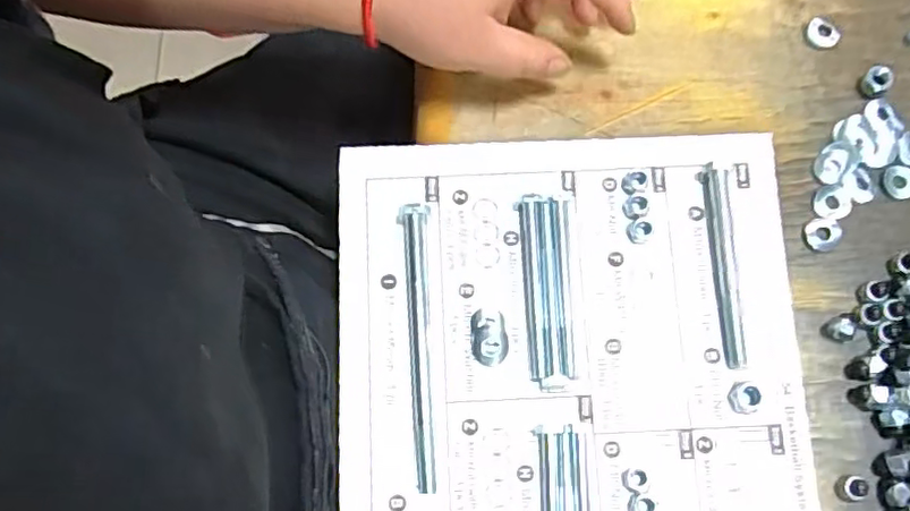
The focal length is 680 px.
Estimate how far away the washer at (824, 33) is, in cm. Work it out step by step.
Endpoints: (803, 33), (841, 33)
Actual size ≈ 2.3 cm
Size in the image = 841 - 803 = 38 px
Distance from the camera = focal length * actual size / size in the image = 680 * 2.3 / 38 = 41.2 cm
